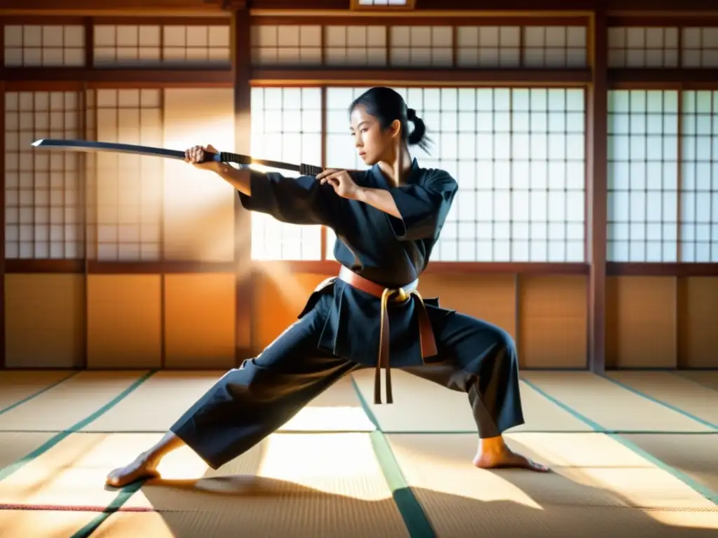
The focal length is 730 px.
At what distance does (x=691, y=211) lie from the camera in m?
5.43

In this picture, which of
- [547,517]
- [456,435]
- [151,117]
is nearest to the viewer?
[547,517]

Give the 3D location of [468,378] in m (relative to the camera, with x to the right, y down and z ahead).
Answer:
(0.40, 0.40, 2.64)

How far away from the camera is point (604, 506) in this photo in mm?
2297

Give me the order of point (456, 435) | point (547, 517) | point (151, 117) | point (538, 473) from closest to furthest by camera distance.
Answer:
point (547, 517), point (538, 473), point (456, 435), point (151, 117)

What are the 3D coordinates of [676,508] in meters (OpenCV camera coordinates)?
(0.99, 0.75, 2.27)

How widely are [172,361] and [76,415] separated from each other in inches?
61.3

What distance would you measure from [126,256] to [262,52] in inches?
70.1

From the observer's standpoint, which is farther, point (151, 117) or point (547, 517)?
point (151, 117)

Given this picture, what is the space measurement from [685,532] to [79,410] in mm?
2919

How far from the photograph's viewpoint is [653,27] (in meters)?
5.34

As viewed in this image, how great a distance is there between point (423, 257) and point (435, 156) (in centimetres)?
283

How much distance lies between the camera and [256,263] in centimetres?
524

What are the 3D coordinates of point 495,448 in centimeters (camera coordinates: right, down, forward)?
(51, 67, 271)

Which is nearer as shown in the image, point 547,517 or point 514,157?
point 547,517

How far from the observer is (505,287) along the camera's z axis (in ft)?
17.4

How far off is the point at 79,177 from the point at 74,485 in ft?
10.8

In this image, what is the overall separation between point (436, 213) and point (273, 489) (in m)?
1.09

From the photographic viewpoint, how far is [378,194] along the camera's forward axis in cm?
245

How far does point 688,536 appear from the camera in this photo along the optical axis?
203cm

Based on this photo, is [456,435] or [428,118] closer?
[456,435]

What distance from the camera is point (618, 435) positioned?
328cm

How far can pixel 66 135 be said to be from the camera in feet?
17.3
